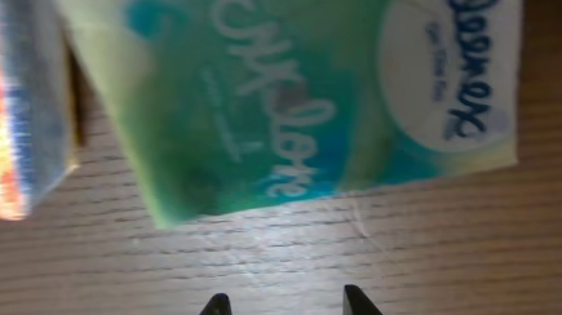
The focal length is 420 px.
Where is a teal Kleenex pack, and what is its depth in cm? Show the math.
Position in the image: (301, 65)
Opposite edges: (100, 94), (521, 21)
Size in the image = √((521 − 100)² + (94 − 21)²) = 427 px
Real size ≈ 7.0 cm
Depth = focal length × real size / size in the image = 420 × 7.0 / 427 = 6.9 cm
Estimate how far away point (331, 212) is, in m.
0.117
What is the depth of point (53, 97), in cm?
8.5
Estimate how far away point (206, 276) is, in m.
0.129
